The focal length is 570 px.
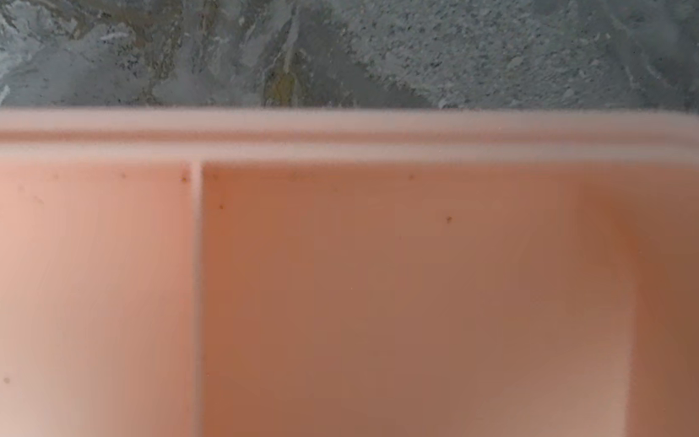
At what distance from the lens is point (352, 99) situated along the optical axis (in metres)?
0.219

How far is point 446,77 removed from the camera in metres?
0.228

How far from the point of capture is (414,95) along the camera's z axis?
225mm

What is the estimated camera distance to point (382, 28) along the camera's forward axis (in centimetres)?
22.2

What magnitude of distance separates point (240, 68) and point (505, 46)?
0.097 metres

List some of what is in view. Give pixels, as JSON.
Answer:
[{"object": "thin divider", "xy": [197, 345]}]

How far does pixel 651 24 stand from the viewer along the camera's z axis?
0.247m

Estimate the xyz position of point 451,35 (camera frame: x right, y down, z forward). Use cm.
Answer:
(3.3, -6.1, 22.9)

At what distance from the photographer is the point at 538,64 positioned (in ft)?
0.777

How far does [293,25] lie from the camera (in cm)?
21.4

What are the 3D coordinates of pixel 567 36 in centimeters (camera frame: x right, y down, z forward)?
(7.5, -6.0, 24.0)

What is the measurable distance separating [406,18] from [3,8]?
0.146 m

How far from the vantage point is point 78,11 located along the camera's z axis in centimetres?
19.5
